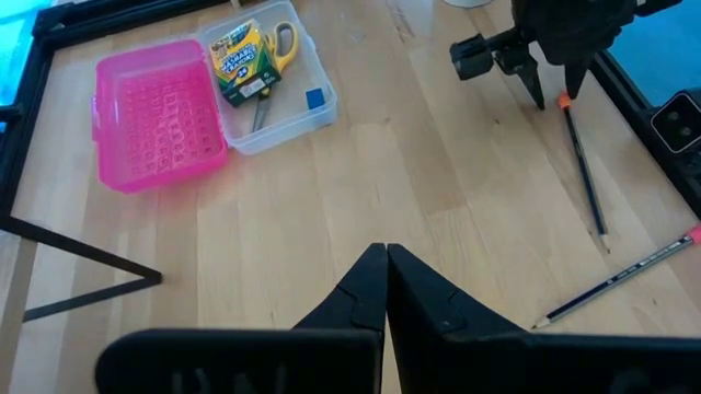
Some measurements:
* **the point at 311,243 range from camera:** 35.7 centimeters
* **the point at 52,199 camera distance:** 42.9 centimeters
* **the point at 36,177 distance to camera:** 44.9 centimeters
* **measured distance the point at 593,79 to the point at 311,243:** 36.4 centimeters
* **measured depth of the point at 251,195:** 39.3 centimeters
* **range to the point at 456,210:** 35.1 centimeters
